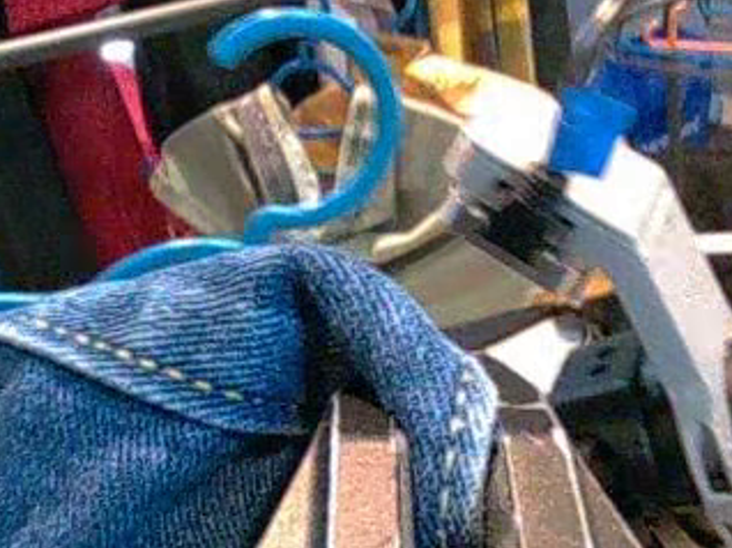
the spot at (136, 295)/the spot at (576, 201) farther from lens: the spot at (576, 201)
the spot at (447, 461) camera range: 3.3 inches
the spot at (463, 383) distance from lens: 3.5 inches
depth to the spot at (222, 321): 4.0 inches
